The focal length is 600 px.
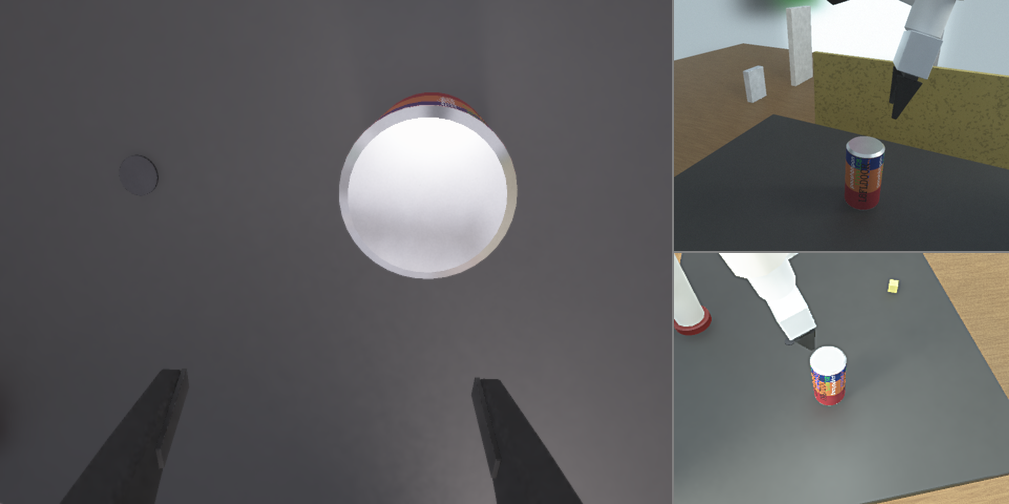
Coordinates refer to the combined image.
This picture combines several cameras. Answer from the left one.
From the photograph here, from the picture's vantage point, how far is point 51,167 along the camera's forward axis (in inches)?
14.76

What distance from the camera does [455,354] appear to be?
0.369 metres

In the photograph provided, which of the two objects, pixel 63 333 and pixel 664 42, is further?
pixel 63 333

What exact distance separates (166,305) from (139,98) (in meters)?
0.131

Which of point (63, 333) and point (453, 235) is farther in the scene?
point (63, 333)

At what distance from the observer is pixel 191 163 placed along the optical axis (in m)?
0.360

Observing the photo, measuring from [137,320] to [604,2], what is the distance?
0.331 metres

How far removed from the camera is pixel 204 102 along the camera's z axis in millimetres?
347

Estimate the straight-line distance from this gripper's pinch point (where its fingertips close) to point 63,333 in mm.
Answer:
311

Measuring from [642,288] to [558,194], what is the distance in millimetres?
73

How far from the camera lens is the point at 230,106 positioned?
1.134 ft

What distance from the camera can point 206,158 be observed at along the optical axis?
35.7 cm

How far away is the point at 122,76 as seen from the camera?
1.151ft

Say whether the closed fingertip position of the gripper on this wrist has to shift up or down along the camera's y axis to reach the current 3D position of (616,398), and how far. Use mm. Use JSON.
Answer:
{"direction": "down", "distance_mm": 53}

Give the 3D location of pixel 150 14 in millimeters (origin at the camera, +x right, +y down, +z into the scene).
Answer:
(-104, -134, 337)

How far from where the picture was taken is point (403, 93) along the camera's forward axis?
32.8cm

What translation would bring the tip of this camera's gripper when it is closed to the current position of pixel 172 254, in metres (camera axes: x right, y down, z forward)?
(-0.102, -0.033, 0.219)

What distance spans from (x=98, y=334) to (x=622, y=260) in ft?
1.093

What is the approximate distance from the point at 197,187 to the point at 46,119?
0.103 m

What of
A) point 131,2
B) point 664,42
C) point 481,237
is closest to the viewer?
point 481,237

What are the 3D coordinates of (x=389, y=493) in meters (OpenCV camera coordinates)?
(0.036, 0.164, 0.406)

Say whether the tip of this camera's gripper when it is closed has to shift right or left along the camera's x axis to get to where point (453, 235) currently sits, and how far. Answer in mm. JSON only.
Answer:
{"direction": "right", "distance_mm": 45}

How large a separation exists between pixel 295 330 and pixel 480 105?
0.575 feet

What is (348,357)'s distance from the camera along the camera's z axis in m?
0.381

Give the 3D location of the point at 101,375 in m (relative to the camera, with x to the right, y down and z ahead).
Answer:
(-0.163, 0.086, 0.415)

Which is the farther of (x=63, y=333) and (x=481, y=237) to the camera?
(x=63, y=333)

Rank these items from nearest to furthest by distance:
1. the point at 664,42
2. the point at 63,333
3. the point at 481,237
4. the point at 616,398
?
the point at 481,237
the point at 664,42
the point at 616,398
the point at 63,333
